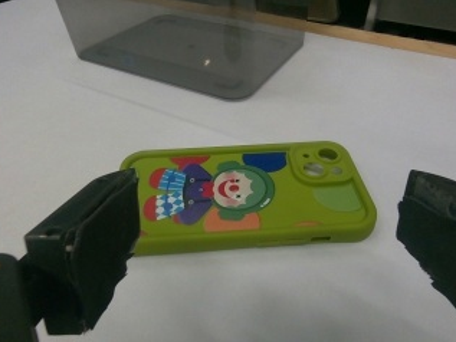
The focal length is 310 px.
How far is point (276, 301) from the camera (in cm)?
15.1
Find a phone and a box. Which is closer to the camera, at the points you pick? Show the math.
Phone: pixel (263, 194), depth ≈ 18.5 cm
Box: pixel (204, 43), depth ≈ 25.4 cm
Comparison: 18.5 < 25.4
Answer: phone
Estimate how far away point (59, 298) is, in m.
0.063
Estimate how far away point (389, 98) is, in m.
0.280
